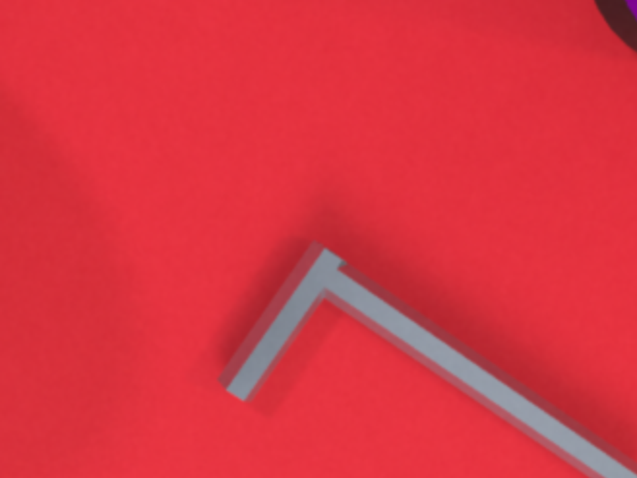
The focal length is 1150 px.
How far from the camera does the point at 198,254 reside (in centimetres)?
21.9

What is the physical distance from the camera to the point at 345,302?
21.7 centimetres

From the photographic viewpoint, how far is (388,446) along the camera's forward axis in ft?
0.75

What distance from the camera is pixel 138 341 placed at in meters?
0.22

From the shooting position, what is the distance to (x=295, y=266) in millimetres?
221

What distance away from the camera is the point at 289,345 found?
21.9cm

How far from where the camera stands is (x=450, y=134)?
22.2cm

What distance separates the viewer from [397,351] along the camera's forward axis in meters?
0.23
